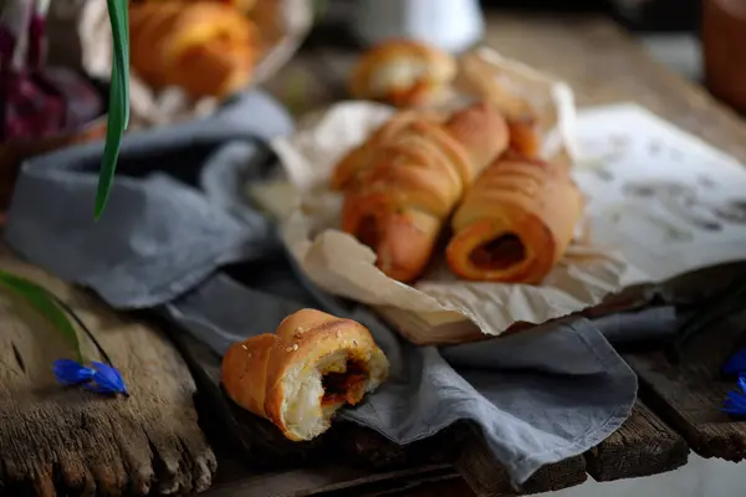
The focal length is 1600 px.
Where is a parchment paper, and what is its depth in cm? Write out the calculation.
Location: (439, 282)
Opposite edges: (264, 196), (644, 275)
Apparent size = sqrt((644 - 264)^2 + (275 - 196)^2) = 388 px
True size ≈ 21.0 cm
Distance from the camera = focal length * true size / apparent size = 1600 * 21.0 / 388 = 86.6 cm
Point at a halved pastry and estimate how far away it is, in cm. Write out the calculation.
Location: (303, 372)
Opposite edges: (225, 389), (383, 354)
Apparent size = sqrt((383 - 225)^2 + (389 - 354)^2) = 162 px
True size ≈ 7.8 cm
Distance from the camera = focal length * true size / apparent size = 1600 * 7.8 / 162 = 77.0 cm
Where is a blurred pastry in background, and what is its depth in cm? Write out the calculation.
Location: (404, 73)
Opposite edges: (352, 76), (456, 71)
Apparent size = sqrt((456 - 352)^2 + (76 - 71)^2) = 104 px
True size ≈ 7.3 cm
Distance from the camera = focal length * true size / apparent size = 1600 * 7.3 / 104 = 112.3 cm
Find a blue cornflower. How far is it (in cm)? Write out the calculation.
Location: (90, 377)
Opposite edges: (54, 367), (126, 385)
Apparent size = sqrt((126 - 54)^2 + (385 - 367)^2) = 74 px
True size ≈ 3.7 cm
Distance from the camera = focal length * true size / apparent size = 1600 * 3.7 / 74 = 80.0 cm
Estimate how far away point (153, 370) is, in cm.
82.2
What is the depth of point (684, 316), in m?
0.865
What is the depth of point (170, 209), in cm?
91.2
